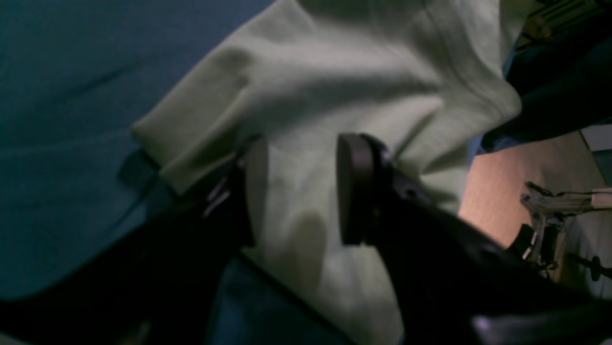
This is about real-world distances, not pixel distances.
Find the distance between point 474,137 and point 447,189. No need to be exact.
5 cm
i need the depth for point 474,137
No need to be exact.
19 cm
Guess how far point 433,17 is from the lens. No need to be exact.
19 cm
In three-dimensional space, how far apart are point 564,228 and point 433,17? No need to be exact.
241 cm
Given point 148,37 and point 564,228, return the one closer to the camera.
point 148,37
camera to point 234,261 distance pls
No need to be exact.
13 cm
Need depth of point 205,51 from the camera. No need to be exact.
14 cm
